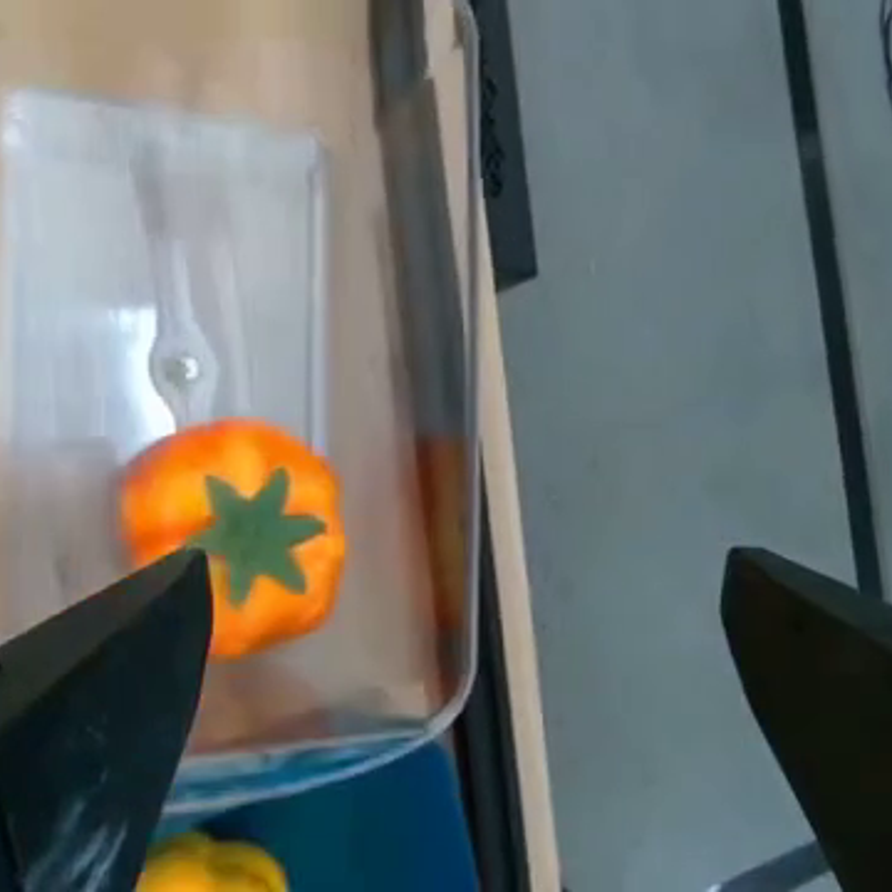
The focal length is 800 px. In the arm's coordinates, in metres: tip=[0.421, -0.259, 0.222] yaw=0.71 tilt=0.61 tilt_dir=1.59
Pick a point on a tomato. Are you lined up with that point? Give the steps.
Tomato: at (239, 531)
Where the gripper would land if lowered vertically: (191, 551)
Offset right in the picture ≈ 0.003 m
Offset up in the picture ≈ 0.008 m
Picture right, in the arm's axes = (cos(yaw), sin(yaw)) = (cos(0.71), sin(0.71)) = (0.758, 0.652)
Picture up, in the arm's axes = (-sin(yaw), cos(yaw)) = (-0.652, 0.758)
Move = offset right × picture right + offset up × picture up = 0.003 × (0.758, 0.652) + 0.008 × (-0.652, 0.758) = (-0.003, 0.008) m
New position = tip + move = (0.421, -0.259) + (-0.003, 0.008) = (0.418, -0.251) m
Distance to move = √((-0.003)² + 0.008²) = 0.009 m
Lined up (within 0.02 m)? 0.009 < 0.02, so yes
